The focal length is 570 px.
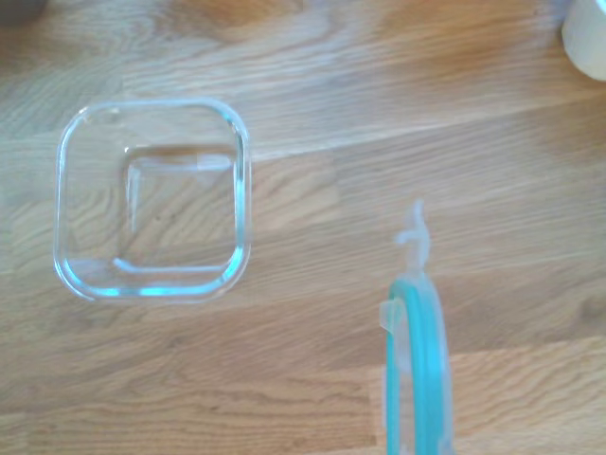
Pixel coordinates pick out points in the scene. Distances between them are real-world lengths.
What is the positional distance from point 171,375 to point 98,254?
0.345 feet

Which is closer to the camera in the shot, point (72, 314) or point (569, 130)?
point (569, 130)

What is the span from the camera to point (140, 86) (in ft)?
1.43

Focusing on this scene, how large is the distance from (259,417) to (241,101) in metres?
0.23

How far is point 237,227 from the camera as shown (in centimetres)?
41.1

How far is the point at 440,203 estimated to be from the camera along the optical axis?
0.39 meters

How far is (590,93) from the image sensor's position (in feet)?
1.27

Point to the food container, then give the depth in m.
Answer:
(151, 199), 0.422 m

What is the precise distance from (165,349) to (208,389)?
0.04 m

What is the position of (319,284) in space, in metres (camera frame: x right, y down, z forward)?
(0.006, 0.038, 0.398)

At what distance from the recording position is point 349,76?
41.2 cm

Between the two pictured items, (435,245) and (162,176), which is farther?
(162,176)

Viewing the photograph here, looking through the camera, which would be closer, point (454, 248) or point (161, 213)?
point (454, 248)

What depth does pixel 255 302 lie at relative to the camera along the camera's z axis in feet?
1.32

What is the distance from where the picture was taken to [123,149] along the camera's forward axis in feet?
1.41

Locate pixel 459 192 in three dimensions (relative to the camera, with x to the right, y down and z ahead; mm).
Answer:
(102, -26, 391)

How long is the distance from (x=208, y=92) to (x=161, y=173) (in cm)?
7.1

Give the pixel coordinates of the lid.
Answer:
(417, 370)

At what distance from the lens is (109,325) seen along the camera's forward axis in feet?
1.36
